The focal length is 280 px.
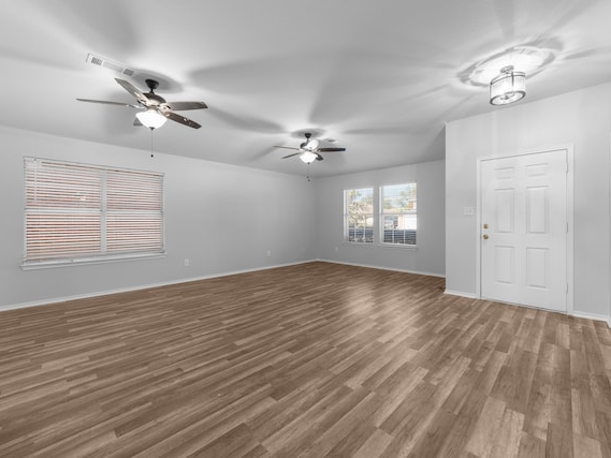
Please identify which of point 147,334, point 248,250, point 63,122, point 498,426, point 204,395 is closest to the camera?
point 498,426

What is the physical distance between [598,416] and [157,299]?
16.3 ft

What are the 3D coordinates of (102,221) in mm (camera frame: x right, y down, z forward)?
(-3587, -133, 4859)

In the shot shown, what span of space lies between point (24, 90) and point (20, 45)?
1053 millimetres

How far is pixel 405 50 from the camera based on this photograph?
2385 mm

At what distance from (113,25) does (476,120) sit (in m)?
4.35

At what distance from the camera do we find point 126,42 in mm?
2196

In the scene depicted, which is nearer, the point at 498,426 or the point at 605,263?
the point at 498,426

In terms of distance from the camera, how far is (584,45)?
237 cm

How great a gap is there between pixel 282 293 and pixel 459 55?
389 centimetres

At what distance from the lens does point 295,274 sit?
6519 mm

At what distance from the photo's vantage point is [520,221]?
374 centimetres

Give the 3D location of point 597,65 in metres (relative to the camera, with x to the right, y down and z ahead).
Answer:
(2.89, -1.62, 2.73)

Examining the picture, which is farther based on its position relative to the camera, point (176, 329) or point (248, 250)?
point (248, 250)

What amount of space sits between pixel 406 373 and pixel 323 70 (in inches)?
110

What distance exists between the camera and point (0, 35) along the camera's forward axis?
6.80ft

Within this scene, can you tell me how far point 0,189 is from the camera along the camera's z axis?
3988mm

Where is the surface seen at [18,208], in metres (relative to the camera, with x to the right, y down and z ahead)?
(-4.29, -0.31, 4.11)

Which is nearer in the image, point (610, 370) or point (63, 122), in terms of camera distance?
point (610, 370)

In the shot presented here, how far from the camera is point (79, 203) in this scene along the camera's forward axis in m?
4.63

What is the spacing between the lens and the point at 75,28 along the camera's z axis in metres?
2.03

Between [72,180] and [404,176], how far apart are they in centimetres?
675

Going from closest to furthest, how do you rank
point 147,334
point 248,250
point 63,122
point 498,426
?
point 498,426 → point 147,334 → point 63,122 → point 248,250
